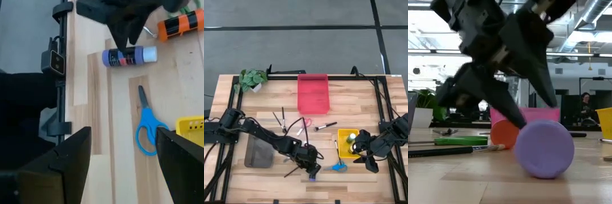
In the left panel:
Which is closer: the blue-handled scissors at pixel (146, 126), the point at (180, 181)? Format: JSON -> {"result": "point at (180, 181)"}
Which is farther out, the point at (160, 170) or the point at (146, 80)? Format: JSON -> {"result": "point at (146, 80)"}
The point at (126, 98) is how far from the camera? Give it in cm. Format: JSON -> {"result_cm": 34.6}
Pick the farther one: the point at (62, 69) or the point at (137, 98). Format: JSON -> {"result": "point at (62, 69)"}
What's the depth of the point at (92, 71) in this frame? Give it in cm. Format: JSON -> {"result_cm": 39.1}
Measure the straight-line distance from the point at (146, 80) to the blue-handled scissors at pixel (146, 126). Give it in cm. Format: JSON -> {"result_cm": 8.6}
